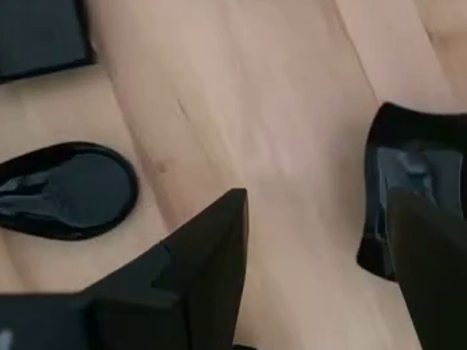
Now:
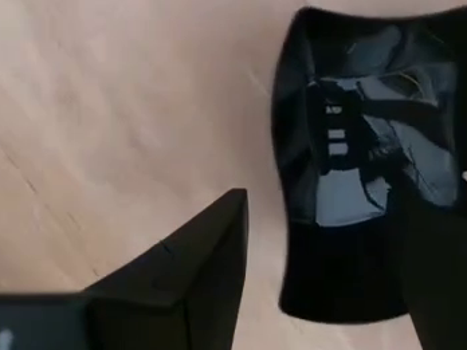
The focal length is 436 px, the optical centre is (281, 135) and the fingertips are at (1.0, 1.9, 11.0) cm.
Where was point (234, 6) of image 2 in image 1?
[338, 103]
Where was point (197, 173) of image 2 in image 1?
[309, 194]
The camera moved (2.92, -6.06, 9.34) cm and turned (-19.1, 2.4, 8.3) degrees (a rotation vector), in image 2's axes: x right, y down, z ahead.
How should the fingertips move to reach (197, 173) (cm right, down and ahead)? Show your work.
In image 1: (309, 194)
Lens distortion: small
Without the rotation = (309, 194) rotated by (19.1, -2.4, -8.3) degrees = (288, 44)
Parallax in y = 44 − 173 = -129 px
Pixels from centre = 44 − 135 = -91 px
Depth = (focal length × move down − pixels from centre × move ahead) ÷ parallax = (436 × (-6.06) − (-91) × 9.34) ÷ (-129) = (-2642.16 − (-849.94)) ÷ (-129) = -1792.22 ÷ (-129) = 13.9 cm
Right of the camera = (x − centre x) × depth ÷ focal length = (197 − 281) × 13.9 ÷ 436 = -2.7 cm
Down from the camera = (y − centre y) × depth ÷ focal length = (173 − 135) × 13.9 ÷ 436 = 1.2 cm
From the fingertips = (right, down, depth) − fingertips = (-2.7, 1.2, 13.9) − (1.0, 1.9, 11.0) = (-3.7, -0.7, 2.9) cm
Between the fingers? no
